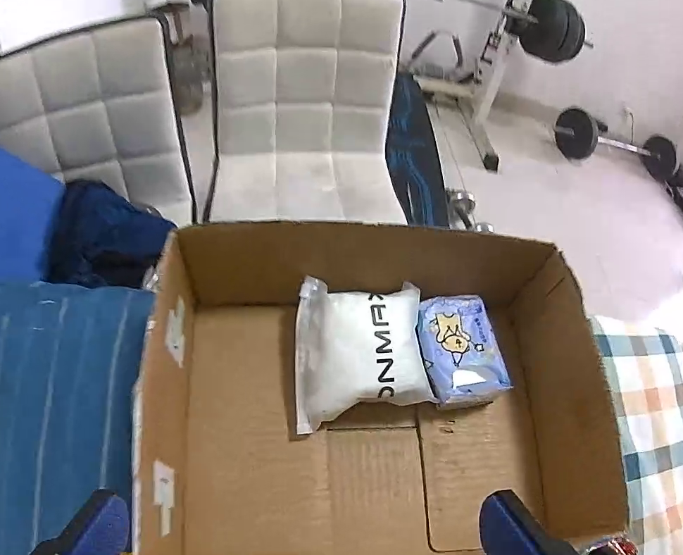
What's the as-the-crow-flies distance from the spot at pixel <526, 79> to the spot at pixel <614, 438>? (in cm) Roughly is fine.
approx. 211 cm

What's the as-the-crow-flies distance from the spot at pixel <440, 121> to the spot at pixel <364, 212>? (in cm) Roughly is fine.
approx. 122 cm

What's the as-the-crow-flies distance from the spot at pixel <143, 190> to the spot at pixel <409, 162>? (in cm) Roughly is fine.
approx. 86 cm

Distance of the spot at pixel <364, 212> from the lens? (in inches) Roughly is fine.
approx. 35 in

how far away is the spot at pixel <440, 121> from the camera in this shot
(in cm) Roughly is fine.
approx. 187 cm

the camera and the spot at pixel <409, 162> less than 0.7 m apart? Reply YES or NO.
NO

